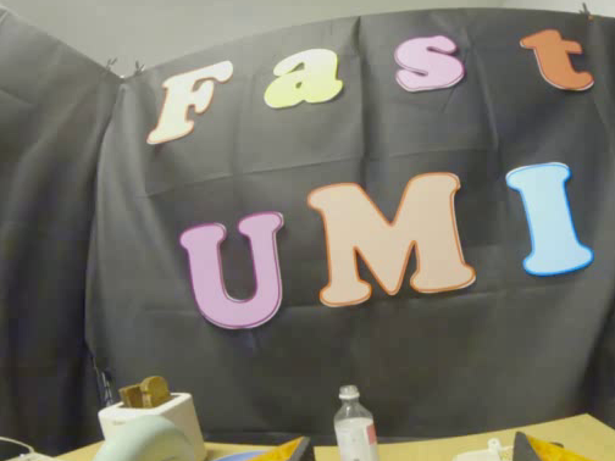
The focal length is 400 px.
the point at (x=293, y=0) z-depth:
160.6cm
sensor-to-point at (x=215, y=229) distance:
115.2cm
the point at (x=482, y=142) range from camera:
97.5cm
